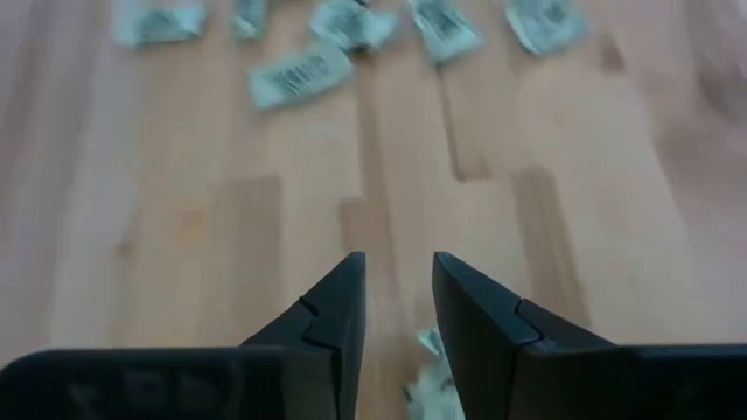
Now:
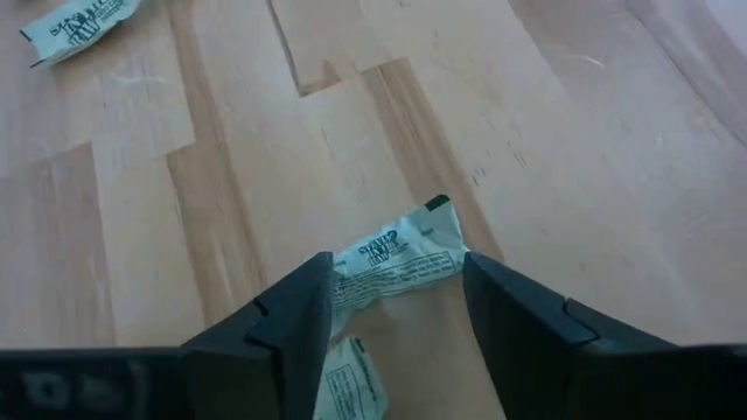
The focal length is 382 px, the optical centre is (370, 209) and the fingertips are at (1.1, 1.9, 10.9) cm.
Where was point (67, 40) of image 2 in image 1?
[280, 92]
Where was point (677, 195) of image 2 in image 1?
out of view
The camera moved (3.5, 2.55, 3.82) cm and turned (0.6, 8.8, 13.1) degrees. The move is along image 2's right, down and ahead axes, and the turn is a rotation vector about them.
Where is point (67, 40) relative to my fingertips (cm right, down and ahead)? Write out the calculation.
Match in image 1: (280, 92)
Lens distortion: small
Without the rotation = (280, 92) rotated by (-0.6, -8.8, -13.1) degrees = (190, 122)
Parallax in x = 190 - 67 = 123 px
Pixels from centre = 190 - 370 = -180 px
Depth = (focal length * move right - pixels from centre * move ahead) / parallax = (382 * 3.5 - (-180) * 3.82) / 123 = (1337 - (-687.6)) / 123 = 2024.6 / 123 = 16.5 cm
Right of the camera ~ -13.3 cm
Down from the camera ~ -7.4 cm
From the fingertips = (right, down, depth) - fingertips = (-13.3, -7.4, 16.5) - (1.1, 1.9, 10.9) = (-14.4, -9.3, 5.6) cm
Between the fingers? no
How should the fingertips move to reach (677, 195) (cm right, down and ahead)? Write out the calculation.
Match in image 1: out of view, so can't triangulate
Depth by eye ~ 11.4 cm
Right of the camera = (x - centre x) * depth / focal length = (677 - 370) * 11.4 / 382 = 9.2 cm
Down from the camera = (y - centre y) * depth / focal length = (195 - 209) * 11.4 / 382 = -0.4 cm
From the fingertips = (right, down, depth) - fingertips = (9.2, -0.4, 11.4) - (1.1, 1.9, 10.9) = (8.1, -2.3, 0.5) cm
Between the fingers? no
